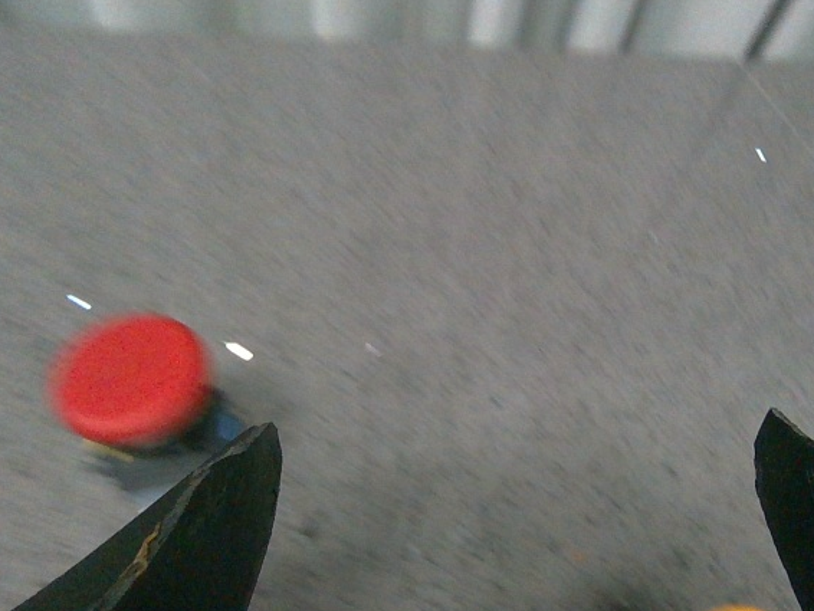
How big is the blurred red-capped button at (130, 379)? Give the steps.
True size ≈ 3.8 cm
Opposite edges: (106, 321), (159, 448)
Size in the image = √((159 - 106)² + (448 - 321)²) = 138 px
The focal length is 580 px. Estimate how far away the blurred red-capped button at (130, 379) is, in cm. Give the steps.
Depth = focal length · true size / size in the image = 580 · 3.8 / 138 = 16.0 cm
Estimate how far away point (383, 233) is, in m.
0.30
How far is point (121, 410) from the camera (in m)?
0.14
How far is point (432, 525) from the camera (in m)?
0.21
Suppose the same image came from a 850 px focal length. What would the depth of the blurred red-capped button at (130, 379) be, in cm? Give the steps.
Depth = focal length · true size / size in the image = 850 · 3.8 / 138 = 23.4 cm
